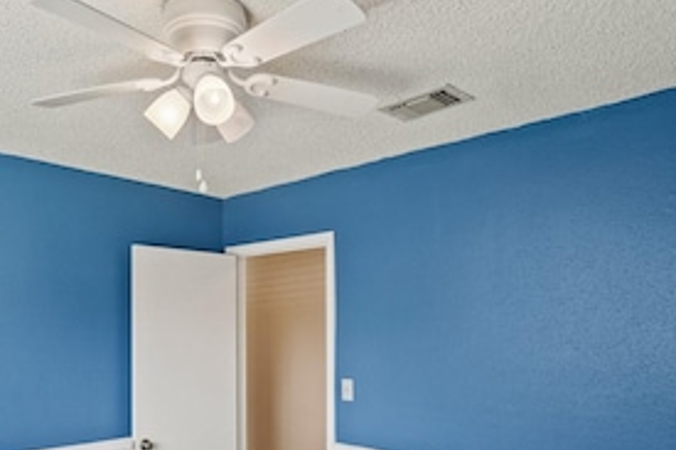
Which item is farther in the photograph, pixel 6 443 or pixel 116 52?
pixel 6 443

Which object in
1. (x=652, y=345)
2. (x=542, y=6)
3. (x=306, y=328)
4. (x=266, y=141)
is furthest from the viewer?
(x=306, y=328)

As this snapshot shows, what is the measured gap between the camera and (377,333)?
9.90ft

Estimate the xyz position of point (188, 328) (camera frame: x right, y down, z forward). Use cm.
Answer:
(-91, 62, 330)

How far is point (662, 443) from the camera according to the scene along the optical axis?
89.1 inches

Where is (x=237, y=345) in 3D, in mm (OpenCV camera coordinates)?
(-669, 786, 3589)

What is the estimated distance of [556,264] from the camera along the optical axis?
2.60 meters

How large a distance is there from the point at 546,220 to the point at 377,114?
2.75ft

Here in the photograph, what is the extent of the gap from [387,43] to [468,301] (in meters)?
1.30

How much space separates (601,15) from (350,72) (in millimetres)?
736

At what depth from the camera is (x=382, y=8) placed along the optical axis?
1.76 meters

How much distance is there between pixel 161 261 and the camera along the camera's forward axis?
10.6 ft

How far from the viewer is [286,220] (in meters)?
3.48

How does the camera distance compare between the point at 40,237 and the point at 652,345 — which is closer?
the point at 652,345

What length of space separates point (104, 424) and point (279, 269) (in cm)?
226

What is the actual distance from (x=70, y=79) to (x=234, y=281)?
187 centimetres

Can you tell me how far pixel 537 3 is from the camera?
1.82 meters

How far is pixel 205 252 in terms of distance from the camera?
3.59 meters

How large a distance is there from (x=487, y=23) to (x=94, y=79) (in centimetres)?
129

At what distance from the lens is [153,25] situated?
173 cm

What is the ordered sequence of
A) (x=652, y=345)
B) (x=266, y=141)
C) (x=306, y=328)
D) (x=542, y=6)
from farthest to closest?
(x=306, y=328) → (x=266, y=141) → (x=652, y=345) → (x=542, y=6)

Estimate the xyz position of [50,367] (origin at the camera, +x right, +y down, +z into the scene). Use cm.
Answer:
(-150, 74, 271)

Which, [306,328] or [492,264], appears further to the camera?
[306,328]
